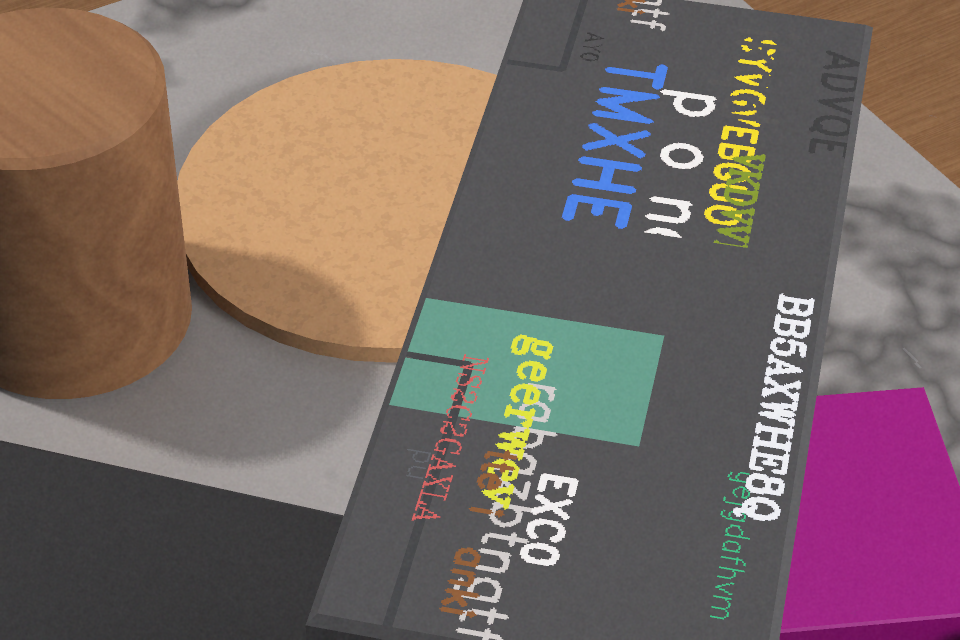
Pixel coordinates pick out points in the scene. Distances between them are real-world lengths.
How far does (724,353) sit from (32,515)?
21.3cm

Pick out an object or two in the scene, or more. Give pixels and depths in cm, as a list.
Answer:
- coaster (331, 200): 45.9 cm

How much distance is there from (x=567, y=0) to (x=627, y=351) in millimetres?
54

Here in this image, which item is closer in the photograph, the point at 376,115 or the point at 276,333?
the point at 276,333

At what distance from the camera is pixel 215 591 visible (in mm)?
374

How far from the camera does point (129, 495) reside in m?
0.390

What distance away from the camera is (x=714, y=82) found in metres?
0.230

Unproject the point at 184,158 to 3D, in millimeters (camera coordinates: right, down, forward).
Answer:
(-64, -35, 475)

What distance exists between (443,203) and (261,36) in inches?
2.99

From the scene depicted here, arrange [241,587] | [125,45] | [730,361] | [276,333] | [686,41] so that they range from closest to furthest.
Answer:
[730,361], [686,41], [241,587], [125,45], [276,333]

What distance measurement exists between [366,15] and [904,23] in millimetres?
1114

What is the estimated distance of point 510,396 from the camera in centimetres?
19.7

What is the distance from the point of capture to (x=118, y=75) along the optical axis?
39.7 centimetres

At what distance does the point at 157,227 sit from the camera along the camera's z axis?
407 mm

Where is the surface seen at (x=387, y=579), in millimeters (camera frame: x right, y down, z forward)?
(-8, 22, 182)

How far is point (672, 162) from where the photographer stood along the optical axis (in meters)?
0.220

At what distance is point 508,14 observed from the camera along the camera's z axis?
20.18 inches

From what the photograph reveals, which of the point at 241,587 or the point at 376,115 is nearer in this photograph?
the point at 241,587
